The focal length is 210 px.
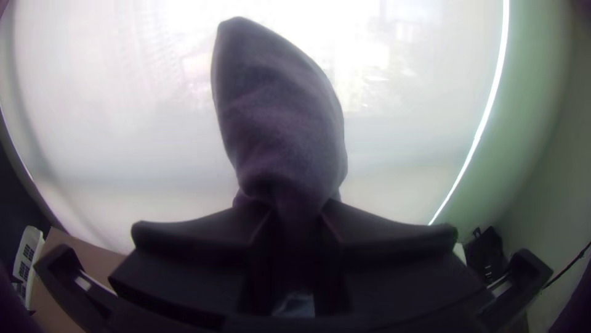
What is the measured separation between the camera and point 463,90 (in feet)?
1.09

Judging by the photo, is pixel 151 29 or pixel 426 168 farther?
pixel 426 168

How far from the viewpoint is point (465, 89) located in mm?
331

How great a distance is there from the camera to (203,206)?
47.8 cm

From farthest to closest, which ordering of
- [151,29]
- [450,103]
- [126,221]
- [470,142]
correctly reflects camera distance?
1. [126,221]
2. [470,142]
3. [450,103]
4. [151,29]

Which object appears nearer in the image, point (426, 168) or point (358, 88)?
point (358, 88)

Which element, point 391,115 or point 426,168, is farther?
point 426,168

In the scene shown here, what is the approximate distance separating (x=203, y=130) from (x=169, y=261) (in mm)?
355

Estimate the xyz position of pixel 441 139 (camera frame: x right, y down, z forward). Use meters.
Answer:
(0.333, -0.005, 0.402)

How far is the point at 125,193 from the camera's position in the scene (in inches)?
17.71

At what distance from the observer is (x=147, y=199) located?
0.46 m

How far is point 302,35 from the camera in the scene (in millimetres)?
276

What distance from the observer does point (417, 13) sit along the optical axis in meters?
0.25

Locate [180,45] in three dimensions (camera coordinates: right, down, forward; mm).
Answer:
(-178, -146, 265)

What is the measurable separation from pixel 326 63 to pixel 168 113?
11.26 inches

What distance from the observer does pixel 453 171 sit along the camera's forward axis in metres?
0.47

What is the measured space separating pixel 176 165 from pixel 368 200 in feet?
1.51

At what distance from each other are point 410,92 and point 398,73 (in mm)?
46

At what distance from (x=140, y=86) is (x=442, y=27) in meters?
0.54

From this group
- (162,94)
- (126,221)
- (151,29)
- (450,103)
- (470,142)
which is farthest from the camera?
(126,221)

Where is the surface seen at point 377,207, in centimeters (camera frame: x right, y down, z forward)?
(21.9, 17.7, 51.9)

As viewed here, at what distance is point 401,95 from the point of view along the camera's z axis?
0.34m

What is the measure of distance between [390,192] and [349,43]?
373 mm
